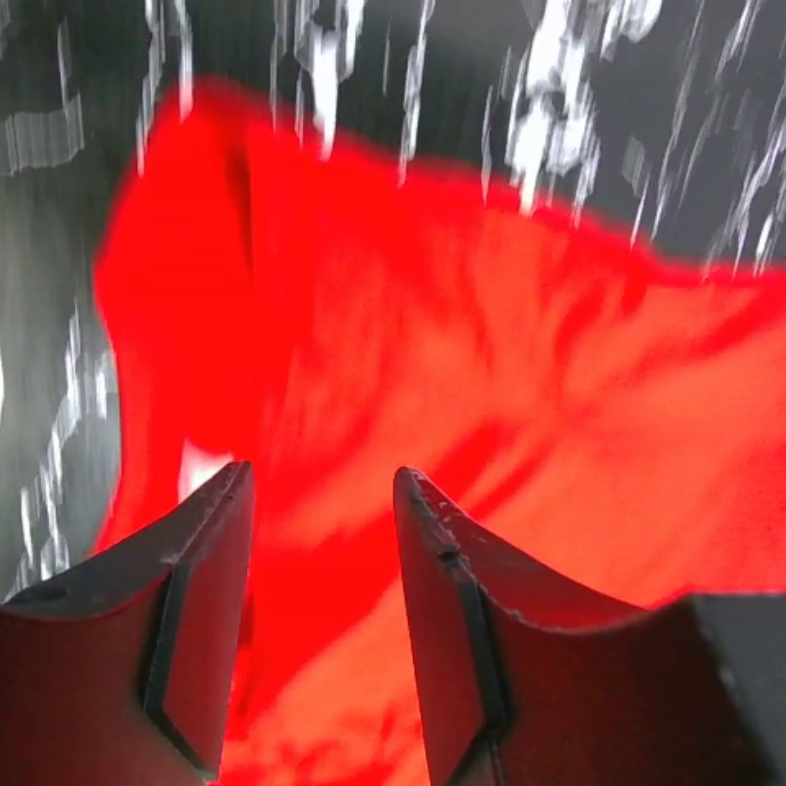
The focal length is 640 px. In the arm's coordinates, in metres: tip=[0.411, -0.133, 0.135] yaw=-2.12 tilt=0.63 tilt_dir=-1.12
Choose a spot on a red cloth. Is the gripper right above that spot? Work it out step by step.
Red cloth: pixel (334, 326)
Spot straight below the gripper: (213, 349)
Error right in the picture ≈ 0.052 m
Error up in the picture ≈ 0.006 m
Picture right, in the arm's axes = (cos(yaw), sin(yaw)) = (cos(-2.12), sin(-2.12)) = (-0.522, -0.853)
Picture up, in the arm's axes = (-sin(yaw), cos(yaw)) = (0.853, -0.522)
Move = error right × picture right + error up × picture up = 0.052 × (-0.522, -0.853) + 0.006 × (0.853, -0.522) = (-0.022, -0.047) m
Target = tip + move = (0.411, -0.133) + (-0.022, -0.047) = (0.389, -0.180) m
Length of the move = √((-0.022)² + (-0.047)²) = 0.052 m
Lined up (within 0.02 m)? 0.052 ≥ 0.02, so no
